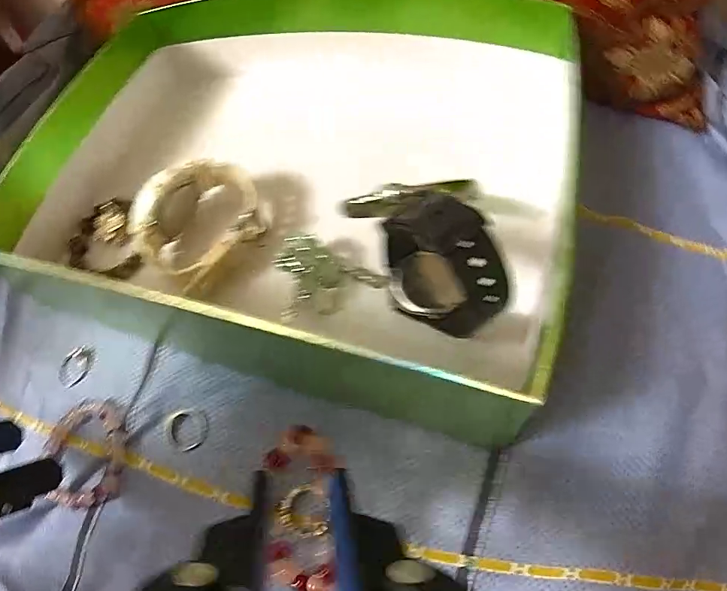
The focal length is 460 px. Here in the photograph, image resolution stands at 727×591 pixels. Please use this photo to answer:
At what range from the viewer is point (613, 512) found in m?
0.14

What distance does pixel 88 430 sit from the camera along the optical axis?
19.1 cm

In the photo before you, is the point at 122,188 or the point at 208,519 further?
the point at 122,188

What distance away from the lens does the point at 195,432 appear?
185 millimetres

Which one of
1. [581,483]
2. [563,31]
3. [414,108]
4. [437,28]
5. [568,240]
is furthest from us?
[414,108]

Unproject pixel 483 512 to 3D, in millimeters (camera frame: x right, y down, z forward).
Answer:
(46, 77, 153)

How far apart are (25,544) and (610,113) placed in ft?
1.33

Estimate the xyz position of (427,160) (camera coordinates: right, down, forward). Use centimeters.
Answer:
(3.4, -7.0, 23.1)

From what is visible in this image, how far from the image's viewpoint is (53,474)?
15.5 centimetres

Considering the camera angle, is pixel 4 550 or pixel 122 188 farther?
pixel 122 188

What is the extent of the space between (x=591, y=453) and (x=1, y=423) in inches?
10.27

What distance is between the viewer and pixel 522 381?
0.568 ft

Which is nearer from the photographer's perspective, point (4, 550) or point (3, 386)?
point (4, 550)

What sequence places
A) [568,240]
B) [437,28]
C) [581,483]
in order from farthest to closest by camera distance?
[437,28], [581,483], [568,240]

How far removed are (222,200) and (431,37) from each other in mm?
146

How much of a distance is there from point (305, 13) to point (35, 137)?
0.552ft

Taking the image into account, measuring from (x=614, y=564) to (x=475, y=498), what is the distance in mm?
62

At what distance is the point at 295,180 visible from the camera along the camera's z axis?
0.784 feet

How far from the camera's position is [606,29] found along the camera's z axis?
0.19 m

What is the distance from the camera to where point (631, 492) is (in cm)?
14.4

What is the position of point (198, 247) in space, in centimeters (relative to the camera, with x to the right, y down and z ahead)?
(-8.3, -2.6, 22.5)

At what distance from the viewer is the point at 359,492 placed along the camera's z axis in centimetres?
16.4

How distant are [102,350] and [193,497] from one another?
0.318 feet
